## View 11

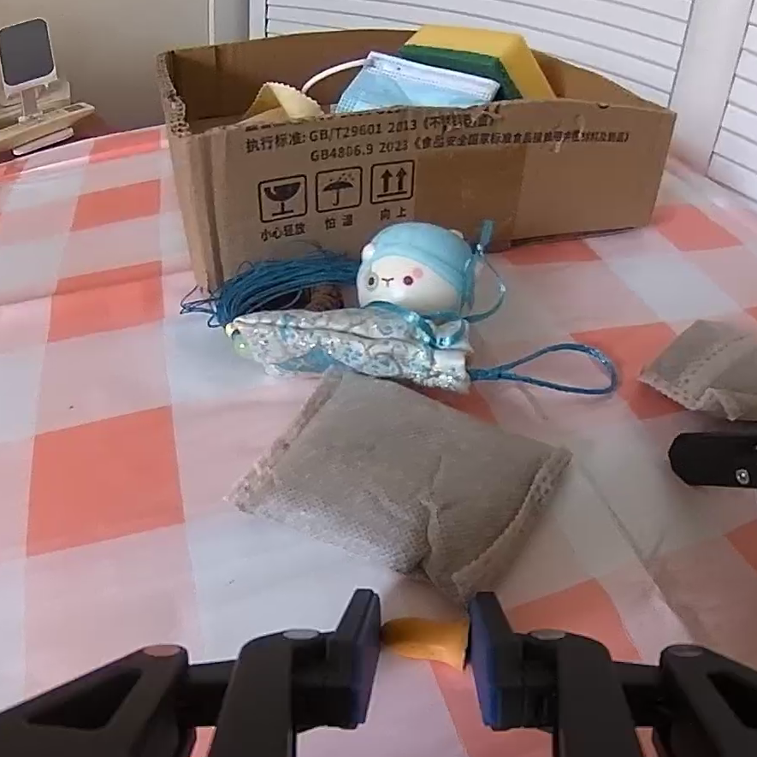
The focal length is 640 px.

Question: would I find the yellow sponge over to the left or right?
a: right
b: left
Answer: a

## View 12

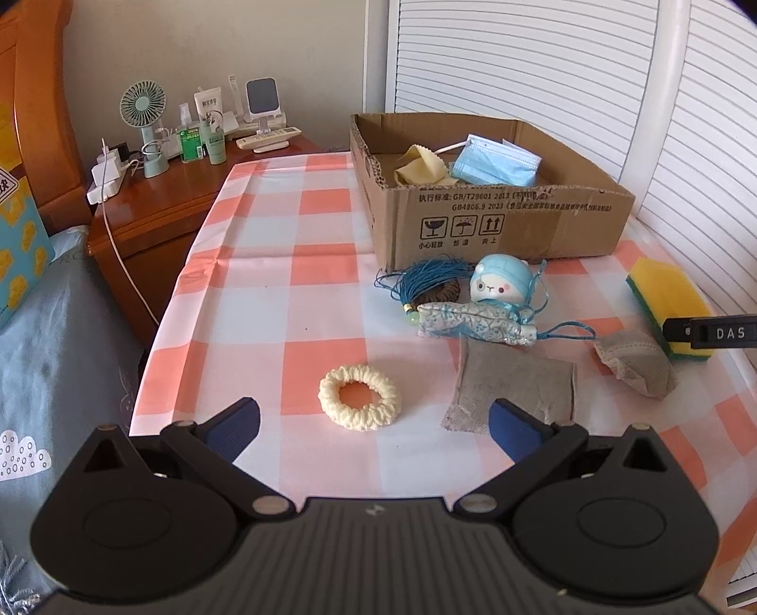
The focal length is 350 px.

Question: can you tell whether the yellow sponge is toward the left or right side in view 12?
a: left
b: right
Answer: b

